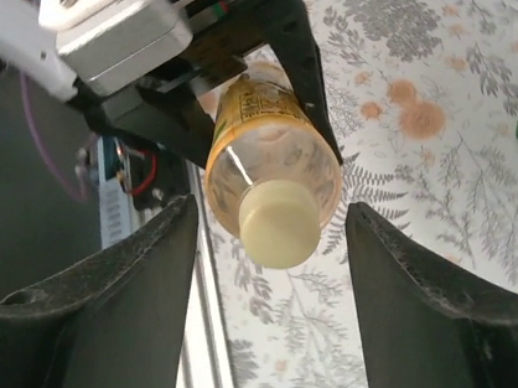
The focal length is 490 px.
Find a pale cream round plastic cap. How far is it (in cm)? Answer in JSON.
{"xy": [276, 224], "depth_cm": 17.4}
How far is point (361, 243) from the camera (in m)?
0.12
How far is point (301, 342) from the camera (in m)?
0.45
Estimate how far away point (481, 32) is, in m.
0.54
